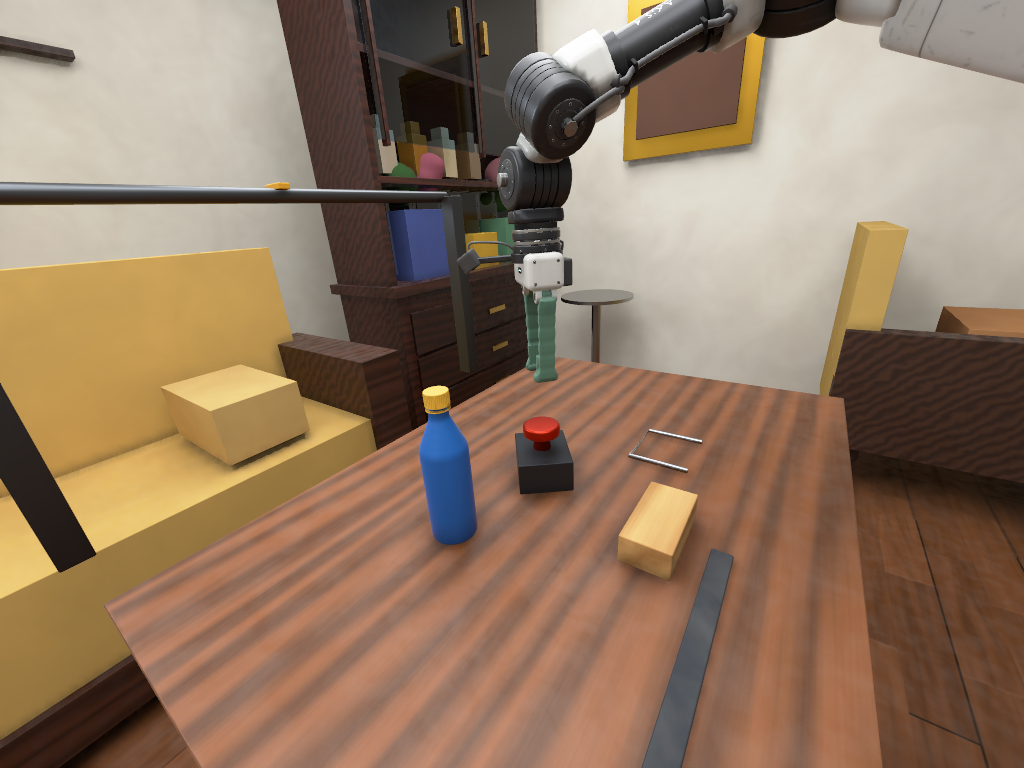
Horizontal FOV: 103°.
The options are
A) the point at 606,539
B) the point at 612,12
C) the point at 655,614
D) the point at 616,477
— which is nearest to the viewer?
the point at 655,614

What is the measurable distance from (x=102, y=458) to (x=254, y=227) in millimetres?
1775

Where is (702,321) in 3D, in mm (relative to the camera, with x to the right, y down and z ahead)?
(1200, -394, 2578)

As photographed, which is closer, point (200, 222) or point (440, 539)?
point (440, 539)

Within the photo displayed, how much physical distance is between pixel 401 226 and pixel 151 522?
155.0cm

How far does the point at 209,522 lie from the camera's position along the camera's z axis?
1108 millimetres

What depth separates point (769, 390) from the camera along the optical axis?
0.89 metres

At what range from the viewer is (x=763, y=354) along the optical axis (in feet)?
8.03

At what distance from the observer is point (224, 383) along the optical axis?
1.35m

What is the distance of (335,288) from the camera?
2178 millimetres

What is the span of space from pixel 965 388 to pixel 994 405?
0.09 meters

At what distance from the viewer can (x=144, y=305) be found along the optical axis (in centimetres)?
134.4

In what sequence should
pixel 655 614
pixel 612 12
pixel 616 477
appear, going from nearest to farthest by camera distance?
pixel 655 614 < pixel 616 477 < pixel 612 12

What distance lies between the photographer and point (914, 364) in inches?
57.00

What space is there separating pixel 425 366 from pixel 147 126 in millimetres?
1870

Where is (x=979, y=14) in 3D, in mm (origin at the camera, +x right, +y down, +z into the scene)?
(355, -280, 310)

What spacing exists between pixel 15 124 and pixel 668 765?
3.02 metres

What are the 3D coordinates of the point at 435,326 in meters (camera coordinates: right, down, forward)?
(-0.408, -0.307, 2.184)

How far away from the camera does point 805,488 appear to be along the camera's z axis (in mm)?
578

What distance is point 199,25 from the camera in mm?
2200

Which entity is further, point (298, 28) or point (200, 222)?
point (200, 222)

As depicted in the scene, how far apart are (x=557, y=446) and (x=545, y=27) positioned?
2977 millimetres

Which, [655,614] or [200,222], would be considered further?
[200,222]
